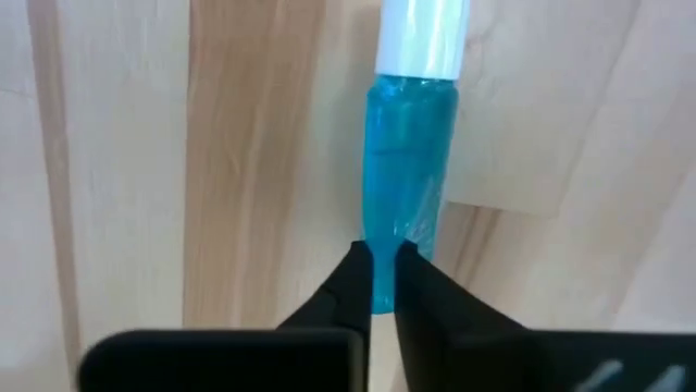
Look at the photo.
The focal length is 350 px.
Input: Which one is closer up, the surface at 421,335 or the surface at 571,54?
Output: The surface at 421,335
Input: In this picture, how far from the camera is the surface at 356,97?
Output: 107 millimetres
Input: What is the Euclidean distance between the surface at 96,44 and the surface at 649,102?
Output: 168 millimetres
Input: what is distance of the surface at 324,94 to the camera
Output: 106 millimetres
